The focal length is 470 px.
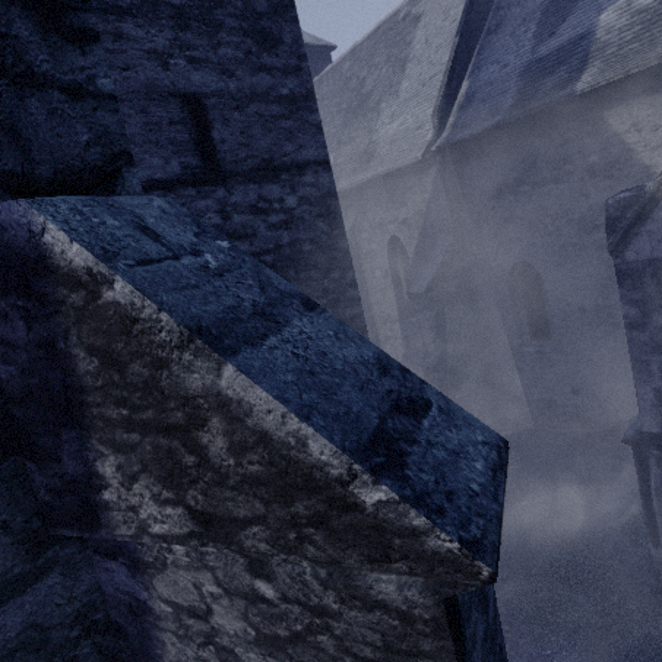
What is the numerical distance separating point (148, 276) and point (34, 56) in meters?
1.15

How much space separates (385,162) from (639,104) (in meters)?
6.44

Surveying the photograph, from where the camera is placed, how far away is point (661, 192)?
486 centimetres

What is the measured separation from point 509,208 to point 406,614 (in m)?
10.3

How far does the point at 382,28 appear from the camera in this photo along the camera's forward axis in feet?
54.0

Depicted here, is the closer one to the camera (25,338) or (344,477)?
(344,477)

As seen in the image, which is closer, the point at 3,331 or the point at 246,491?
the point at 246,491

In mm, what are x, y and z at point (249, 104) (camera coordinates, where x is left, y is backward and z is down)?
(837, -4705, -2356)

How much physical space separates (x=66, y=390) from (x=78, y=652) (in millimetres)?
1176

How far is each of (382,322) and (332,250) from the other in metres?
10.2

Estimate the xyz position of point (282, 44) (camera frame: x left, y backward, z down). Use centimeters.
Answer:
(51, -483, -310)

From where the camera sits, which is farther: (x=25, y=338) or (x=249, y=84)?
(x=249, y=84)

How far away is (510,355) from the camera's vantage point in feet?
38.0

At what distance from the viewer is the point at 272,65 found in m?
4.80

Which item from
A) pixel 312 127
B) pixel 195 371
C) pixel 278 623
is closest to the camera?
pixel 195 371

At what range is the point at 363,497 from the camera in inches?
51.6

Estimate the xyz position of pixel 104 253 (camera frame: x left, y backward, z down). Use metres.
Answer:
(0.72, -1.52, -0.25)

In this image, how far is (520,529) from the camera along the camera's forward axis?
839 centimetres

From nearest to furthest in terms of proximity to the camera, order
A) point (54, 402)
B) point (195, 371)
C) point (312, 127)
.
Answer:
point (195, 371), point (54, 402), point (312, 127)

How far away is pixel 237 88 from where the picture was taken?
4637mm

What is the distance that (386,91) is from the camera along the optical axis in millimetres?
14291

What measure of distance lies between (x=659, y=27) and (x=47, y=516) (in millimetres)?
9923

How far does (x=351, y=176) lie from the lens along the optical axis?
46.4 feet
